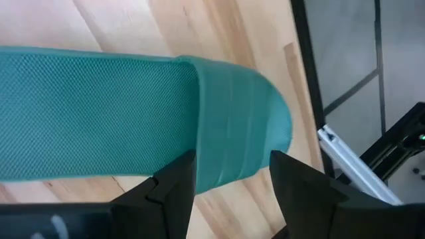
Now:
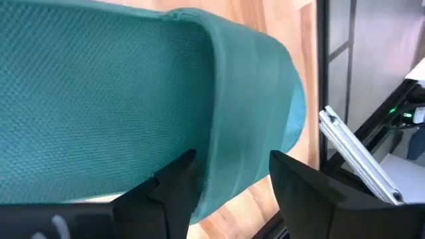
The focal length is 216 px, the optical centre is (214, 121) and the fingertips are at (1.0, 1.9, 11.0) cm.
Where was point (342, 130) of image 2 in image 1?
[340, 147]
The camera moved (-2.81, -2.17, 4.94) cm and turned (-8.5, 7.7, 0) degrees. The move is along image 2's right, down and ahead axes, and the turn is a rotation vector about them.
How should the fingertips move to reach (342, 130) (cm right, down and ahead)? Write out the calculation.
Same point in image 1: (340, 147)
Lens distortion: small
Corrected for the turn = (340, 147) rotated by (8.5, -7.7, 0) degrees = (303, 114)
Disparity in x = 303 - 342 = -39 px
Pixels from centre = 303 - 214 = 89 px
Depth = (focal length × move right - pixels from centre × move ahead) / disparity = (216 × (-2.81) - 89 × 4.94) / (-39) = (-606.96 - 439.66) / (-39) = -1046.62 / (-39) = 26.8 cm
Right of the camera ≈ 16.0 cm
Down from the camera ≈ 1.1 cm
From the fingertips = (right, down, depth) - fingertips = (16.0, 1.1, 26.8) - (1.0, 1.9, 11.0) = (15.0, -0.8, 15.8) cm
Would closing now pinch that exact spot? no
